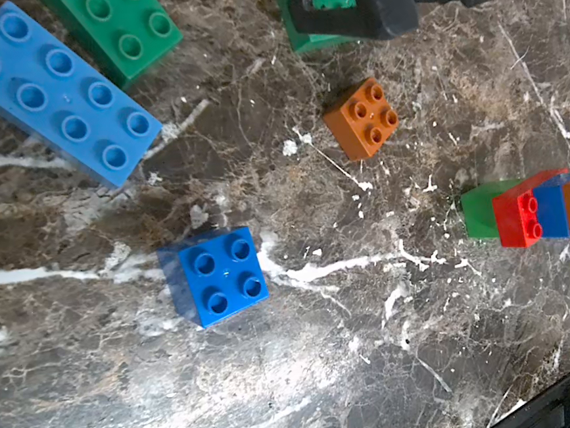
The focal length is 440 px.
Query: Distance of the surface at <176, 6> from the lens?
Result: It's 0.227 m away.
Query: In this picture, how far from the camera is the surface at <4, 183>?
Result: About 0.191 m.
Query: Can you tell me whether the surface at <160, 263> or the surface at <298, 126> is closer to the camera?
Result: That's the surface at <160, 263>.
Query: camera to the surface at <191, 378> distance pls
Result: 0.221 m, roughly.
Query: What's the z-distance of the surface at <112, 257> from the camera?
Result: 0.208 m.
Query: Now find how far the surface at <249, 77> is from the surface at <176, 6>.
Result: Approximately 0.044 m.
